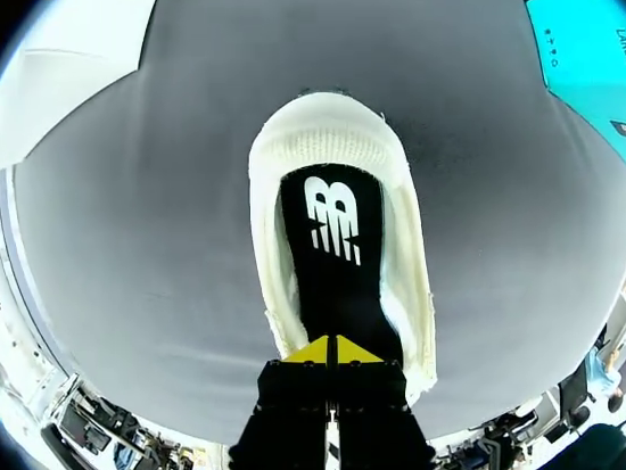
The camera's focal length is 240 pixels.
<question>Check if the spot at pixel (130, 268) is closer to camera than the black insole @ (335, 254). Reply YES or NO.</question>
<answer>NO</answer>
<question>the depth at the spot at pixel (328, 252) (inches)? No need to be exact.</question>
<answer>approximately 6 inches</answer>
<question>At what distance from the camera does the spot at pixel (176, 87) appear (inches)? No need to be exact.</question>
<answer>approximately 6 inches</answer>
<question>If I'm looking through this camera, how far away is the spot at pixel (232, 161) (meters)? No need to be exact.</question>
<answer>approximately 0.17 meters</answer>
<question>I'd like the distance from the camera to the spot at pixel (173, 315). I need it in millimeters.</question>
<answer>approximately 220 millimeters</answer>
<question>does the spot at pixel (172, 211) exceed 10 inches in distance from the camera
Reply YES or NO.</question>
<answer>NO</answer>
